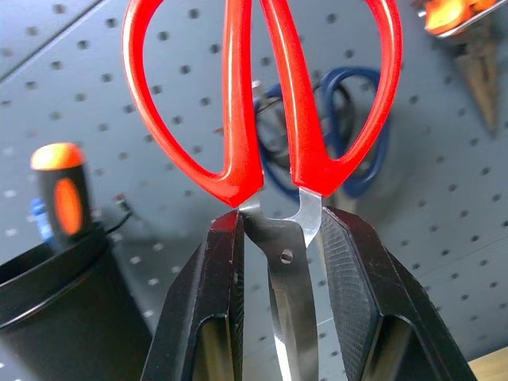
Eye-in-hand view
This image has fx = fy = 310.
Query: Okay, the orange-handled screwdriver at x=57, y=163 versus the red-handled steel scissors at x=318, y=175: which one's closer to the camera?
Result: the red-handled steel scissors
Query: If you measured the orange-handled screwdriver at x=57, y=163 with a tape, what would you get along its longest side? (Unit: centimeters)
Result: 6.0 cm
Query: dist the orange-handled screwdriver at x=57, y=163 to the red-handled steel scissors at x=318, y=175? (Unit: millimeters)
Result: 161 mm
